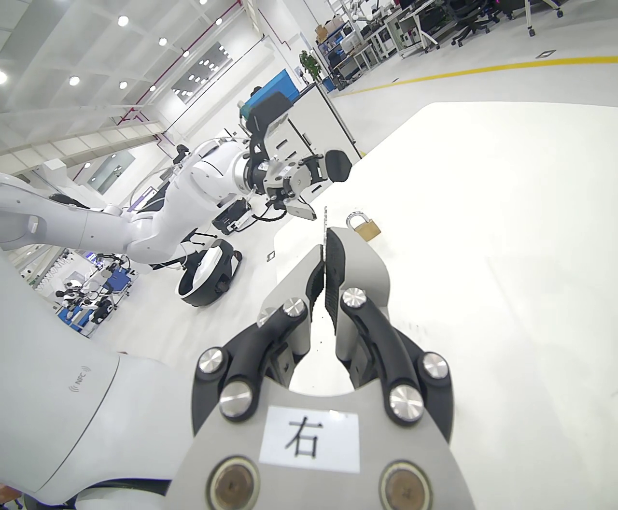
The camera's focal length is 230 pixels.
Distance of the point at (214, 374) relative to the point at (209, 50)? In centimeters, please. 718.1 centimeters
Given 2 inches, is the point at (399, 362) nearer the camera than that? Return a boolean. false
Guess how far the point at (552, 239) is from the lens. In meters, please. 0.223 meters
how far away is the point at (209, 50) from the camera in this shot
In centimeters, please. 508.8 centimeters
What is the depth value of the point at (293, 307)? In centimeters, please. 8.7 centimeters
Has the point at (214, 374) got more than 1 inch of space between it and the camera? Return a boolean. true
